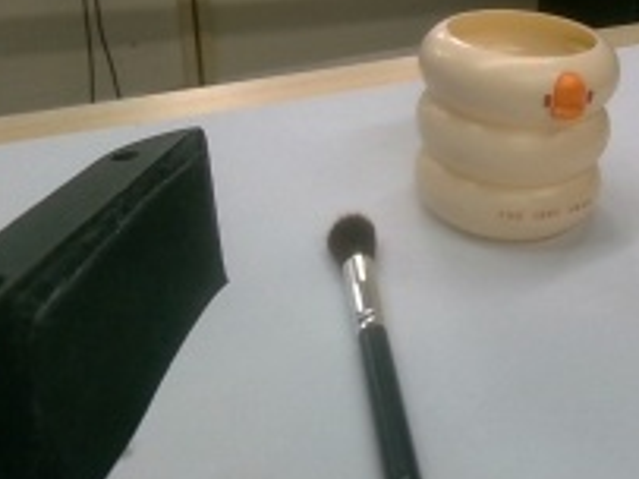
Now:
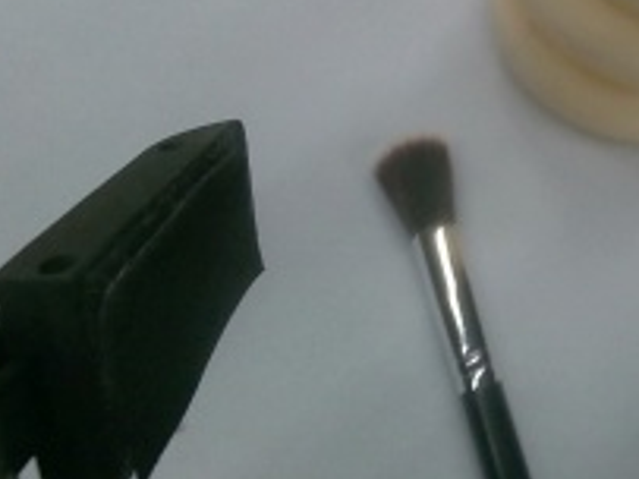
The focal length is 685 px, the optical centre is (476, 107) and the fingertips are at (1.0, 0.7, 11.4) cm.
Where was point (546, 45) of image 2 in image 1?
[445, 170]
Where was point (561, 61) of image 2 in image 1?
[451, 175]
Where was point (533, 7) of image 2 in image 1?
[436, 146]
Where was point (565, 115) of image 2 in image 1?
[458, 221]
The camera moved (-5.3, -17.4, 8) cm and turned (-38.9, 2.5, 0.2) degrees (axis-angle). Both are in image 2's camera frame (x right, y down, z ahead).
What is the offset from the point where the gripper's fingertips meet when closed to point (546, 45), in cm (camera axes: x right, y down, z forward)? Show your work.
In image 1: (445, 170)
Lens distortion: small
Without the rotation = (445, 170) rotated by (38.9, -2.5, -0.2) degrees = (404, -349)
Disparity in y = -349 − 45 = -394 px
Pixels from centre = -349 − 107 = -456 px
Depth = (focal length × move down − pixels from centre × move ahead) ÷ disparity = (685 × (-17.4) − (-456) × 8) ÷ (-394) = (-11919 − (-3648)) ÷ (-394) = -8271 ÷ (-394) = 21.0 cm
Right of the camera = (x − centre x) × depth ÷ focal length = (546 − 476) × 21.0 ÷ 685 = 2.1 cm
Down from the camera = (y − centre y) × depth ÷ focal length = (45 − 107) × 21.0 ÷ 685 = -1.9 cm
Offset = (right, down, depth) − fingertips = (2.1, -1.9, 21.0) − (1.0, 0.7, 11.4) = (1.1, -2.6, 9.6) cm
Is that point where the fingertips would close? no
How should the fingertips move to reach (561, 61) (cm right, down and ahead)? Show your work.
In image 1: (451, 175)
Lens distortion: small
Without the rotation = (451, 175) rotated by (38.9, -2.5, -0.2) degrees = (411, -342)
Disparity in y = -342 − 61 = -403 px
Pixels from centre = -342 − 107 = -449 px
Depth = (focal length × move down − pixels from centre × move ahead) ÷ disparity = (685 × (-17.4) − (-449) × 8) ÷ (-403) = (-11919 − (-3592)) ÷ (-403) = -8327 ÷ (-403) = 20.7 cm
Right of the camera = (x − centre x) × depth ÷ focal length = (561 − 476) × 20.7 ÷ 685 = 2.6 cm
Down from the camera = (y − centre y) × depth ÷ focal length = (61 − 107) × 20.7 ÷ 685 = -1.4 cm
Offset = (right, down, depth) − fingertips = (2.6, -1.4, 20.7) − (1.0, 0.7, 11.4) = (1.6, -2.1, 9.3) cm
Is that point where the fingertips would close? no
